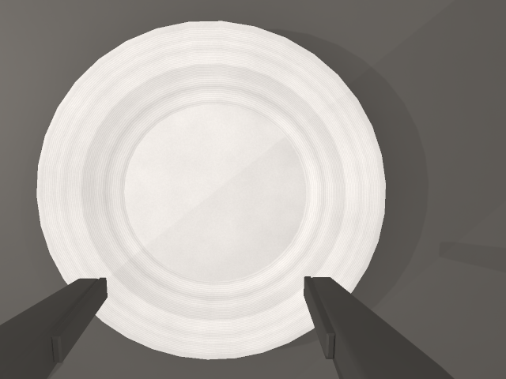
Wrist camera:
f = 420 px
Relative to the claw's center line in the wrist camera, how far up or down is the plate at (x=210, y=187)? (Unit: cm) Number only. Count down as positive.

-1.1

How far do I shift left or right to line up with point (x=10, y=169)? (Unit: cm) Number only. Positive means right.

-11.9

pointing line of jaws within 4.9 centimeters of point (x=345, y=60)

No

